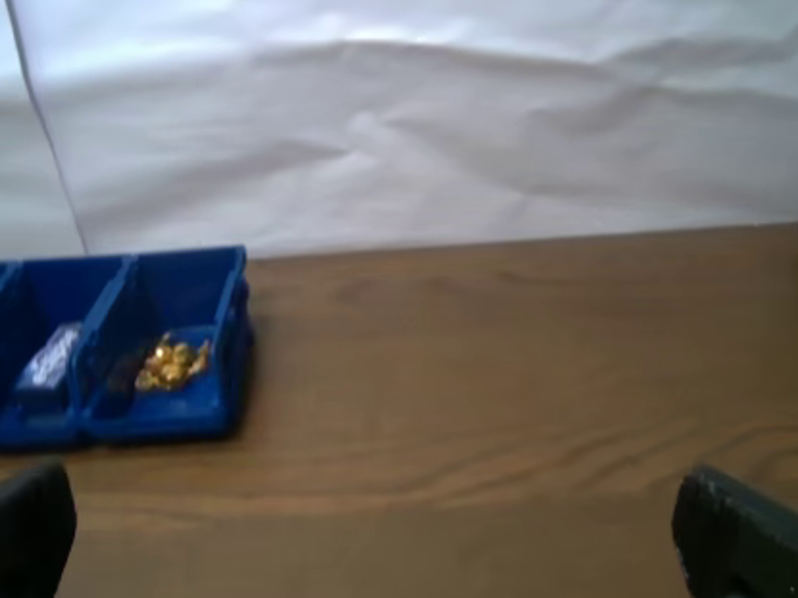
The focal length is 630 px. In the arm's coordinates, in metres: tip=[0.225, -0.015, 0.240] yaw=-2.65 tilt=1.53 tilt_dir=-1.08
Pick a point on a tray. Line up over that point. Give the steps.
Tray: at (22, 408)
Where the gripper would land: below the image
Offset right in the image ≈ -0.280 m
Offset up in the image ≈ 0.267 m
Image right, in the arm's axes = (cos(yaw), sin(yaw)) = (cos(-2.65), sin(-2.65)) = (-0.882, -0.472)
Image up, in the arm's axes = (-sin(yaw), cos(yaw)) = (0.472, -0.882)
Move = offset right × image right + offset up × image up = -0.280 × (-0.882, -0.472) + 0.267 × (0.472, -0.882) = (0.373, -0.103) m
Target = tip + move = (0.225, -0.015) + (0.373, -0.103) = (0.598, -0.118) m
Length of the move = √(0.373² + (-0.103)²) = 0.387 m
Lined up before the move (within 0.02 m)? 0.387 ≥ 0.02, so no
